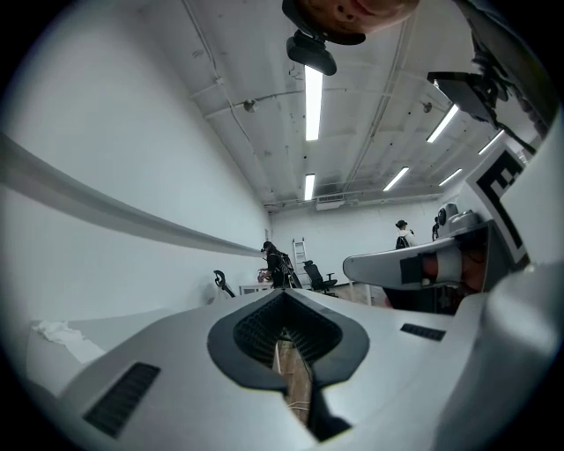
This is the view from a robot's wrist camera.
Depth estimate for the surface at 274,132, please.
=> 2.18 meters
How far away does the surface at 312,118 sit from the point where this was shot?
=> 1.50 meters
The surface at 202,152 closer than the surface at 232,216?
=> Yes
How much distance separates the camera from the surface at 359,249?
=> 4.26 meters
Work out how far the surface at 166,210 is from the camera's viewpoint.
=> 0.91 meters
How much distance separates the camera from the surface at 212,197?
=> 1.64 meters
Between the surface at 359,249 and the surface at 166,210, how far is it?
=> 5.07 meters
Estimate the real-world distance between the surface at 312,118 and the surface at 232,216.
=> 1.92 meters
